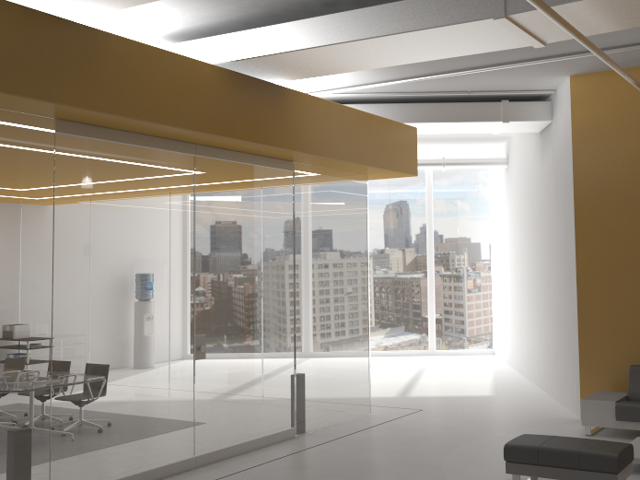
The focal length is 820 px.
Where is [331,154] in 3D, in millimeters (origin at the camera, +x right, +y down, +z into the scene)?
(145, -1023, 9726)

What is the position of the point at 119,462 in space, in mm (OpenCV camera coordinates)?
(-1804, 2000, 7607)

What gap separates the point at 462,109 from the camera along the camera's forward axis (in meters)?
11.8

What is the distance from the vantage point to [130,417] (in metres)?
7.73

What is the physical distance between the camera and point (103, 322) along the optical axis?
295 inches

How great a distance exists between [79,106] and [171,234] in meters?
1.89

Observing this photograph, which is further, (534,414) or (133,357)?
(534,414)

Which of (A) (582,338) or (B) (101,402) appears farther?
(A) (582,338)

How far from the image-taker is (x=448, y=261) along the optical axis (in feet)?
61.1

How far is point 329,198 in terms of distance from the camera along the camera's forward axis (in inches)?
415

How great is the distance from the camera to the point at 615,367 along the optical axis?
1019cm

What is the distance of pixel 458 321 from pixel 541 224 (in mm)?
6248

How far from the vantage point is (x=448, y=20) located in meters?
6.81

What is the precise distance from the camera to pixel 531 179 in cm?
1347

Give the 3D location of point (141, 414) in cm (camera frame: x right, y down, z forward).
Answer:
(-166, 162, 784)

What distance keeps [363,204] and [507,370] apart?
6.03m

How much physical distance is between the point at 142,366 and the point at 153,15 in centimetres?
342

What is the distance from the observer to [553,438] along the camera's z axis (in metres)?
7.31

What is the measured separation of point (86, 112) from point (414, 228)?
12575mm

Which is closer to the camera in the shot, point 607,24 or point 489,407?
point 607,24

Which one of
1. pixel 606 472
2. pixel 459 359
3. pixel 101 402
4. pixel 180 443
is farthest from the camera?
pixel 459 359

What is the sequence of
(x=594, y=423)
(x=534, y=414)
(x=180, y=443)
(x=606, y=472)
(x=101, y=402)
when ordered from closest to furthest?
(x=606, y=472) → (x=101, y=402) → (x=180, y=443) → (x=594, y=423) → (x=534, y=414)

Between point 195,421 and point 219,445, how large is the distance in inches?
18.6
